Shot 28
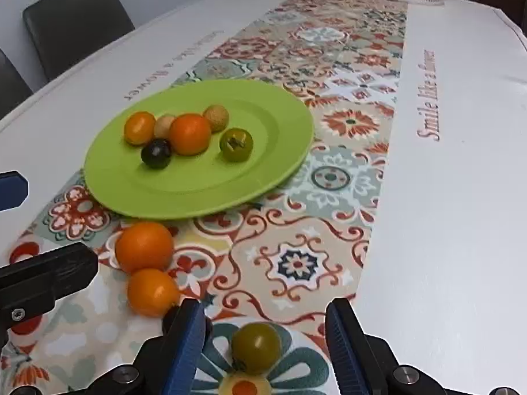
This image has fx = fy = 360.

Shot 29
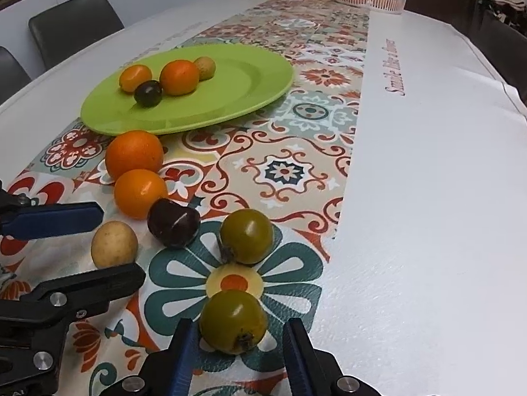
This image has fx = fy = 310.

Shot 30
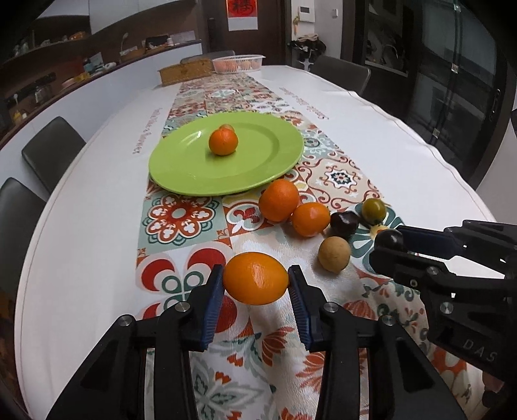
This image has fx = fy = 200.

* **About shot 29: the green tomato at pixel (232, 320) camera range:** 11.6 centimeters
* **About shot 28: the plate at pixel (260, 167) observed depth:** 28.6 centimeters
